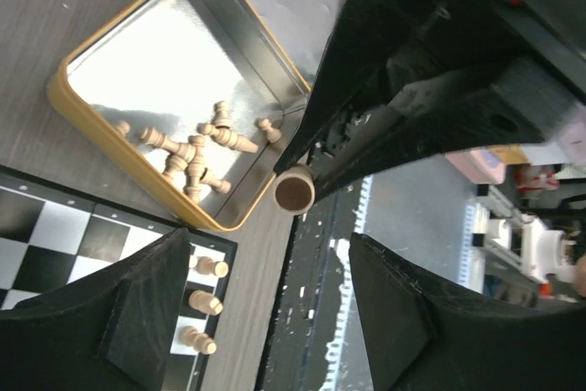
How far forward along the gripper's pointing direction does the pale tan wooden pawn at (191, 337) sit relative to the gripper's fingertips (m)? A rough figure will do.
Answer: It's 0.02m.
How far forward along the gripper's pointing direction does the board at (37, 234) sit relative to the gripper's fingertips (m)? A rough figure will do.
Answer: It's 0.06m.
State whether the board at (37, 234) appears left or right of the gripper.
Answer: Left for the board at (37, 234).
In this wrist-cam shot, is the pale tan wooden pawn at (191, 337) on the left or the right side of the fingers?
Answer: I'd say left.
